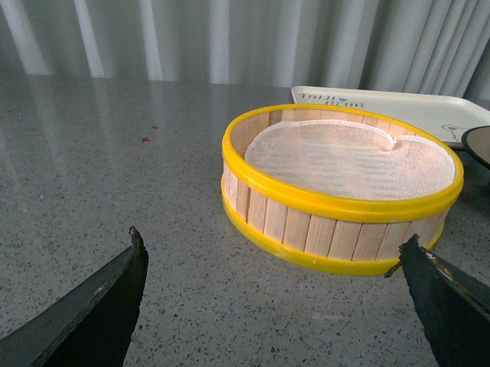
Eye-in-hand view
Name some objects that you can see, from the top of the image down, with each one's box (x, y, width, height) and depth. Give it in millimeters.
white rectangular tray: [292, 86, 198, 62], 595 mm
yellow rimmed wooden basket: [221, 105, 242, 170], 219 mm
black round pan: [462, 126, 28, 43], 366 mm

